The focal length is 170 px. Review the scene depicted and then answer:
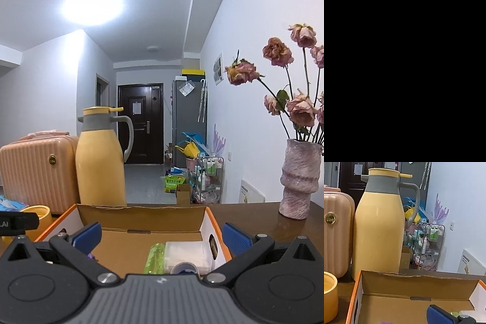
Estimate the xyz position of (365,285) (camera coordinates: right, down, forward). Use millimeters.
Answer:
(-96, 104, 408)

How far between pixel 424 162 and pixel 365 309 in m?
2.95

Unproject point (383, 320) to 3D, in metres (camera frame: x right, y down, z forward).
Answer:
(-0.043, 0.165, 0.341)

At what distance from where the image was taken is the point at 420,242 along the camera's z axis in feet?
7.43

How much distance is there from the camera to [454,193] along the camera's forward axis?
1888mm

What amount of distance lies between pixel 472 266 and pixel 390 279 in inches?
45.36

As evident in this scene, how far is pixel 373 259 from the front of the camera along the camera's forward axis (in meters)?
0.44

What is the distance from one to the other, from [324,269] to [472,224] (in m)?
1.37

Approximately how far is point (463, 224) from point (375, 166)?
3.50 m

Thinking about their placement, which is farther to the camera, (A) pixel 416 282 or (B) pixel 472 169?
(B) pixel 472 169

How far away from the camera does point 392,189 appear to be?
0.43m

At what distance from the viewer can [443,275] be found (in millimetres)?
605

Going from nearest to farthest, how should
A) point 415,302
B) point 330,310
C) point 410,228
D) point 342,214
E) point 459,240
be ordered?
point 330,310 → point 342,214 → point 415,302 → point 459,240 → point 410,228

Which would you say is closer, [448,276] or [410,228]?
[448,276]

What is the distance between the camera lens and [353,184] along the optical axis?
14.327ft

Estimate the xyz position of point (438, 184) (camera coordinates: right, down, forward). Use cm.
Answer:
(51.7, -86.9, 245.1)

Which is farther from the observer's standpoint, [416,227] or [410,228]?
[410,228]

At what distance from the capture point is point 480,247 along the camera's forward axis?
1339mm

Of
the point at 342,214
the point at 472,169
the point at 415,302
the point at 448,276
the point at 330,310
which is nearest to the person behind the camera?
the point at 330,310

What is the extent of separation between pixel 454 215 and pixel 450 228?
0.547 feet

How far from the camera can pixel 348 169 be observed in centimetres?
424.6

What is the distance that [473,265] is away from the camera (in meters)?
1.38

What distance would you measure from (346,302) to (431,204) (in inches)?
99.27
